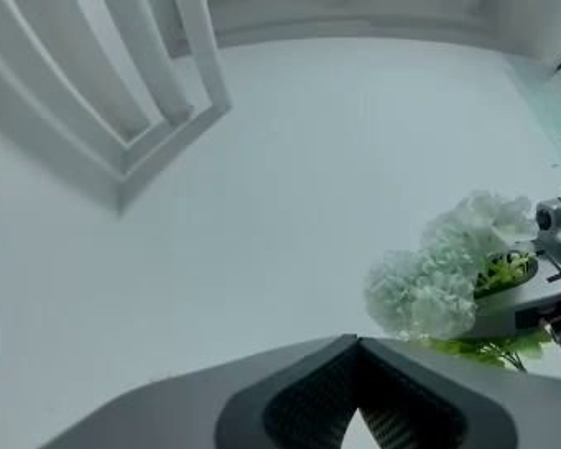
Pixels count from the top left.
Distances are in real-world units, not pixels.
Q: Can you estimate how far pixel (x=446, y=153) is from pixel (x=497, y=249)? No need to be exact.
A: About 107 centimetres apart.
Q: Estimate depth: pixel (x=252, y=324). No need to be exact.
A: 83 centimetres.
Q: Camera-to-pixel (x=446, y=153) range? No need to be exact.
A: 93 centimetres, roughly.
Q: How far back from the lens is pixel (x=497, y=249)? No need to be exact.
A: The camera is 12 centimetres from pixel (x=497, y=249).
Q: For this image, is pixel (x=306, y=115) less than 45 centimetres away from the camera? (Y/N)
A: N
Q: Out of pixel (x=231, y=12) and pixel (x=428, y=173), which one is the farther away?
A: Pixel (x=231, y=12) is further.
